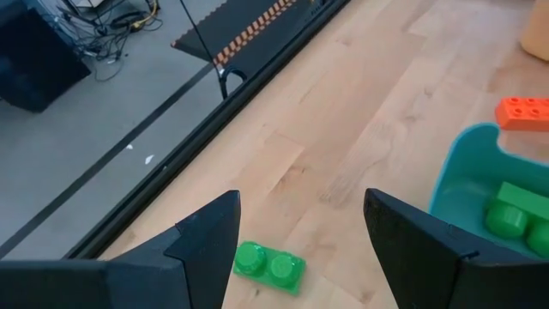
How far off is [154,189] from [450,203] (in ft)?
1.057

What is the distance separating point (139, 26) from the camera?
2.167 m

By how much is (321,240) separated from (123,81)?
6.600 feet

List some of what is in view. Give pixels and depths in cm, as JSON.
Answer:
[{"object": "green block", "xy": [268, 266], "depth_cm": 24.7}]

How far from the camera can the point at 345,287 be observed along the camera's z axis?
0.250 m

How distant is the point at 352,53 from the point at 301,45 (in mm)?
81

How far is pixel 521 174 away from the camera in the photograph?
24.5cm

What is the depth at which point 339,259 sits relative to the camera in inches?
10.40

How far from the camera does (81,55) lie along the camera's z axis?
2.005 meters

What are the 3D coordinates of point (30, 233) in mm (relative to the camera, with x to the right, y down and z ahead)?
(-1195, 367, 1332)

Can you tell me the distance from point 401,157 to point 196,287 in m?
0.296

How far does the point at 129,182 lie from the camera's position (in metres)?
1.394

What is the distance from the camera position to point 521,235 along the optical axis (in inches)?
9.61

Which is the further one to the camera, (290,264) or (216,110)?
(216,110)

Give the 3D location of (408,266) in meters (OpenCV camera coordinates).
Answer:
(0.036, 0.030, 0.076)

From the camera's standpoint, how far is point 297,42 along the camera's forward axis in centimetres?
43.2

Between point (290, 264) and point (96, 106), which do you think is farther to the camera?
point (96, 106)

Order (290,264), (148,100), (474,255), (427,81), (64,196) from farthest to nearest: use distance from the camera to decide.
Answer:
(148,100), (64,196), (427,81), (290,264), (474,255)
